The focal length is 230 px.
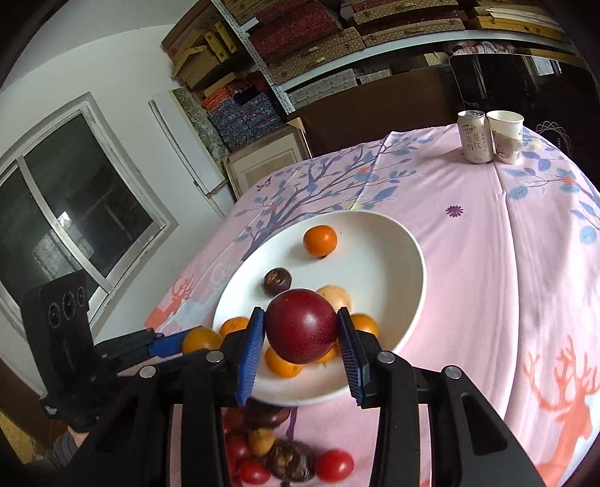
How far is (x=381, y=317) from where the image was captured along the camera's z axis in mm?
208

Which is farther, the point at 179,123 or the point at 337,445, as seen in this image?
the point at 179,123

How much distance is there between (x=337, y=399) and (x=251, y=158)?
1.467 meters

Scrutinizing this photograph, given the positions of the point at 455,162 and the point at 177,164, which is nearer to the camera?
the point at 455,162

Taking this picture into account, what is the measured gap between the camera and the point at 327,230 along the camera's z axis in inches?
11.63

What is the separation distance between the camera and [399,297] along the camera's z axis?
8.14 inches

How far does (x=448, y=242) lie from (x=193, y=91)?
6.079 ft

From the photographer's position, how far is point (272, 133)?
123.7 centimetres

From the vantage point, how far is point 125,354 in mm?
148

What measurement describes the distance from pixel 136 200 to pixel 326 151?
1202 millimetres

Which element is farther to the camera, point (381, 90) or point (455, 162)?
point (381, 90)

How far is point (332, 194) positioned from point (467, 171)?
0.273 m

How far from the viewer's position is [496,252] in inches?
7.36

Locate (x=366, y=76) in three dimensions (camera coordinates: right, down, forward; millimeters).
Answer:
(334, -917, 888)

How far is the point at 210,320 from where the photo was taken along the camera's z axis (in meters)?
0.343

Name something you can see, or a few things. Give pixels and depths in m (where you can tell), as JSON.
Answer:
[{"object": "dark red plum", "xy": [302, 326], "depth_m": 0.111}, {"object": "drink can", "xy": [475, 137], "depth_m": 0.273}, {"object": "paper cup", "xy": [505, 136]}]

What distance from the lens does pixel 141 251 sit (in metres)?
1.172

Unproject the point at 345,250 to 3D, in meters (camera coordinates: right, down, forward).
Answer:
(0.057, -0.006, 0.301)
